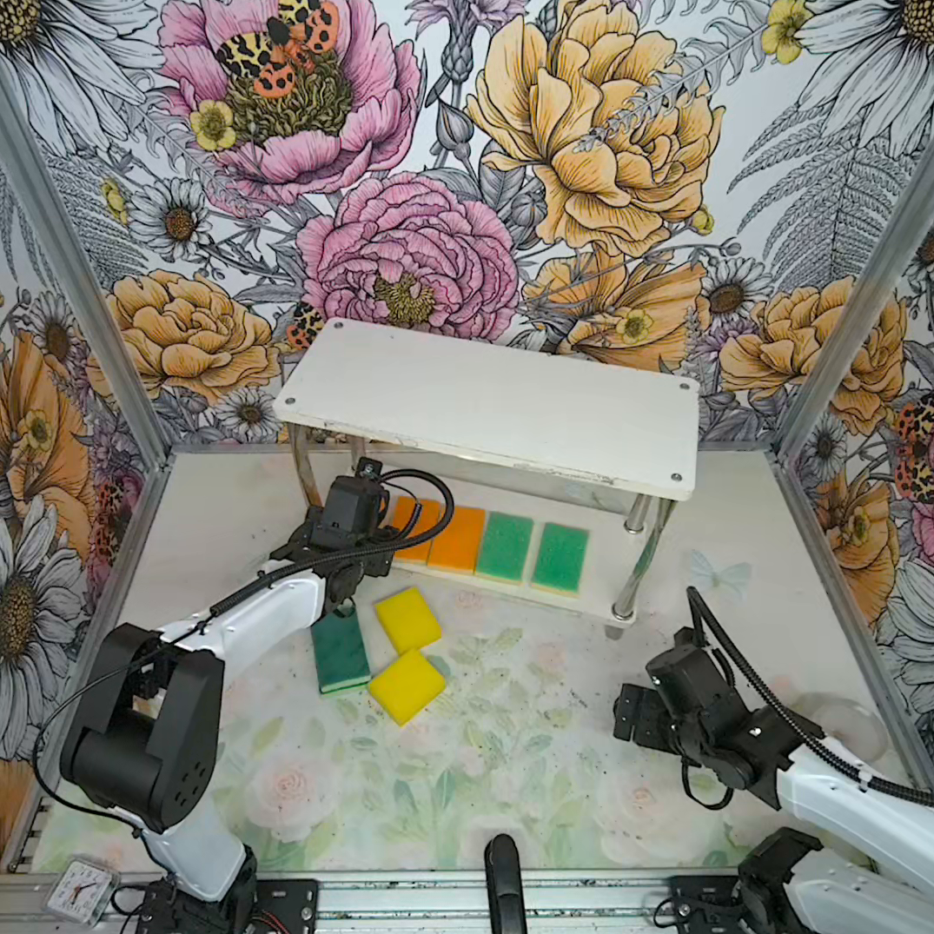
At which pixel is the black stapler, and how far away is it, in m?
(504, 871), 0.749 m
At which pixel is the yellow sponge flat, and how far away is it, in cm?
(410, 682), 93.4 cm
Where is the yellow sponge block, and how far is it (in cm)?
(410, 623), 99.2 cm
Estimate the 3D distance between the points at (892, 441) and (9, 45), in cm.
130.1
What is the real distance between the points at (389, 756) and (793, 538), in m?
0.771
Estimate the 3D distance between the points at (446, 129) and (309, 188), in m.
0.204
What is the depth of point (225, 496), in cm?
117.0
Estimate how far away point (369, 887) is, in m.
0.786
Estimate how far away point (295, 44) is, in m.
0.799
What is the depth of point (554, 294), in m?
1.046
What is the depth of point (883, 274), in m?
0.990
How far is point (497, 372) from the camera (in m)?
0.851
